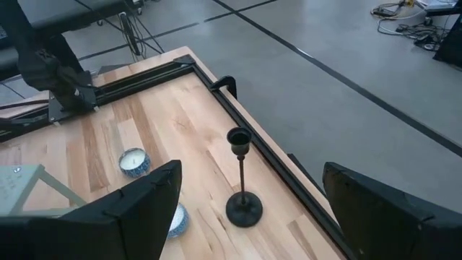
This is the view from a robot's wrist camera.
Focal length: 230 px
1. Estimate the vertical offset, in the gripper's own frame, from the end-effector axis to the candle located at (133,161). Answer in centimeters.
You'd move 17.8 cm down.
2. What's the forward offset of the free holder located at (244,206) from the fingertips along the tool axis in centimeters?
25.2 cm or so.
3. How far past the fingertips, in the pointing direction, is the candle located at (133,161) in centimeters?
The candle located at (133,161) is 34.2 cm ahead.
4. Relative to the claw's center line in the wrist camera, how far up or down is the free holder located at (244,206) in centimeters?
You need 22.2 cm down.
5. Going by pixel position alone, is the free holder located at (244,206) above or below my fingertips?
The free holder located at (244,206) appears below the fingertips in the shot.
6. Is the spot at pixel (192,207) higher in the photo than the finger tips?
No.
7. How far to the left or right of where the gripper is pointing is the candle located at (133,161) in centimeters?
I'd say 21.8 cm to the left.
